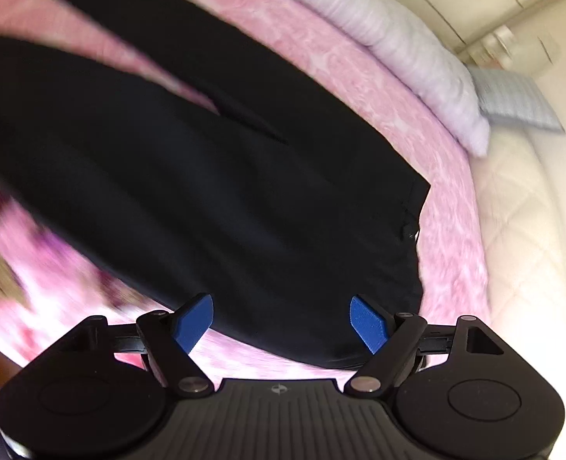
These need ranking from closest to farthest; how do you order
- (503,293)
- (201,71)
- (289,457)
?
1. (289,457)
2. (201,71)
3. (503,293)

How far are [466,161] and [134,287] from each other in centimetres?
102.6

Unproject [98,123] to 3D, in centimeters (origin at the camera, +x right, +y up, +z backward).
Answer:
(-18.3, 10.7, -23.2)

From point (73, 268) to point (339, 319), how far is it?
262 mm

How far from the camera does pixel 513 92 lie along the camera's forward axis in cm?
71.4

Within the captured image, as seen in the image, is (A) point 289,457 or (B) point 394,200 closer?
(A) point 289,457

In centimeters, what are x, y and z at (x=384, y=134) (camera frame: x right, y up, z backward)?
(21.8, 20.5, -57.3)

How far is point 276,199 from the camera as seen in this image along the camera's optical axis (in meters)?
0.31

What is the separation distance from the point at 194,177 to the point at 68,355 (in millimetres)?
227

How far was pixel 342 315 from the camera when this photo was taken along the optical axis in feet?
0.99

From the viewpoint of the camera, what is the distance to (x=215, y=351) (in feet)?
0.76

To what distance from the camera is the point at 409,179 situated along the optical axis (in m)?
0.52

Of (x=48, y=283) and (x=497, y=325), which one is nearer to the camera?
(x=48, y=283)

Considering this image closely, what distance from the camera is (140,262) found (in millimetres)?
218

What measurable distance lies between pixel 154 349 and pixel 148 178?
0.685ft

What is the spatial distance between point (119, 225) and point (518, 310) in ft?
2.58

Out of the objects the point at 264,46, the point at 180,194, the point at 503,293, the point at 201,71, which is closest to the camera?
the point at 180,194

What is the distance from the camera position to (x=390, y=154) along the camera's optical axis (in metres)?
0.51

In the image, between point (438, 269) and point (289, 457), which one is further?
point (438, 269)

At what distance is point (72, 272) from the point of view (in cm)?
18.7

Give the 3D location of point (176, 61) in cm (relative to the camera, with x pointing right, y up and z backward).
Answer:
(-14.8, 23.4, -33.3)

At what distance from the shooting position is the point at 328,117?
0.45 metres

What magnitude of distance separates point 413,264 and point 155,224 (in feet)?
1.20
